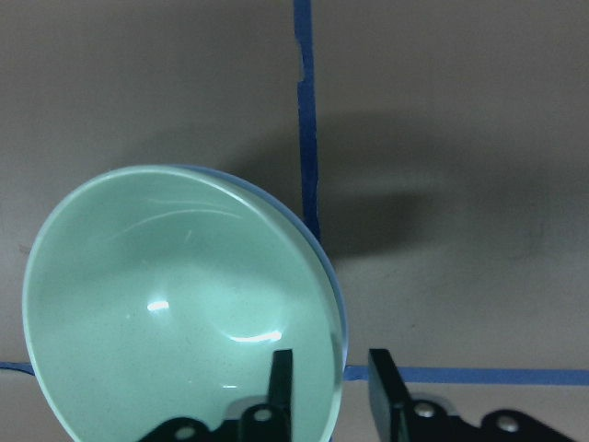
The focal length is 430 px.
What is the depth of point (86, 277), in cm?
21.2
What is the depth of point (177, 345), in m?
0.244
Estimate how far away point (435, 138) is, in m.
0.236
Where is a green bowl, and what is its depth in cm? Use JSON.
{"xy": [170, 275], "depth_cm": 24.6}
